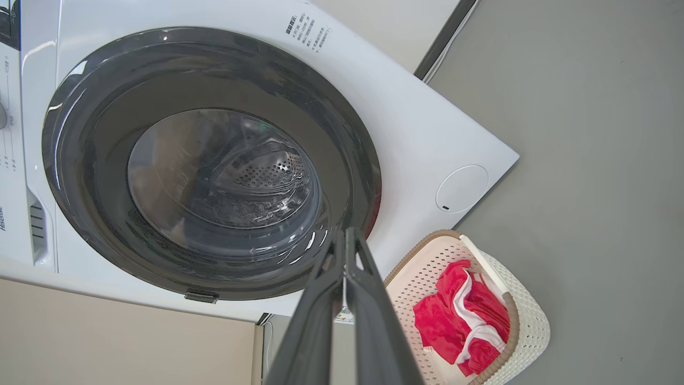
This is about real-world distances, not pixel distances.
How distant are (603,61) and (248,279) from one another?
77.3 cm

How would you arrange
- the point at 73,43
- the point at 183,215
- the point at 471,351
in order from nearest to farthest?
the point at 73,43, the point at 471,351, the point at 183,215

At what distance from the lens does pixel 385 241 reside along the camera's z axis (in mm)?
562

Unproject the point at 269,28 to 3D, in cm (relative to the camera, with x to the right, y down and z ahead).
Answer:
(-8.5, -19.4, 30.9)

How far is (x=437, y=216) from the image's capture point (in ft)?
1.782

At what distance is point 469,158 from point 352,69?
0.265 metres

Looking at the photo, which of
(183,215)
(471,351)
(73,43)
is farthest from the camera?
(183,215)

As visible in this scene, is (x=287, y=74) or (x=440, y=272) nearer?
(x=287, y=74)

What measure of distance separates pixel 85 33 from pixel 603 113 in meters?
0.736

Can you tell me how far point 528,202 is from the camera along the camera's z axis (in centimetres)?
47.5

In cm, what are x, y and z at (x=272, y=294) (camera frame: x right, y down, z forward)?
(-14.6, 22.1, 55.9)

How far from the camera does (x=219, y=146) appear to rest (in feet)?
1.421

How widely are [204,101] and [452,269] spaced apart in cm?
46.0

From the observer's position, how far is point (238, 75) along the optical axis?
304mm

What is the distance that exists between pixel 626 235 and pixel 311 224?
1.558 ft

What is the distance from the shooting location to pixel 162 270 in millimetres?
481

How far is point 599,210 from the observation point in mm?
379

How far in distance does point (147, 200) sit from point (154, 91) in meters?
0.205

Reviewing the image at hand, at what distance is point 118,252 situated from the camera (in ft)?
1.431

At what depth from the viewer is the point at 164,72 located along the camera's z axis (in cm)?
28.9

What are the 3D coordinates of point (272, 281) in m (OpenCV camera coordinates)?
(-0.142, 0.188, 0.547)

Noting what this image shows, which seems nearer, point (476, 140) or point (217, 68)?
point (217, 68)

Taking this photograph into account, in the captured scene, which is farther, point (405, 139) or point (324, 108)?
point (405, 139)
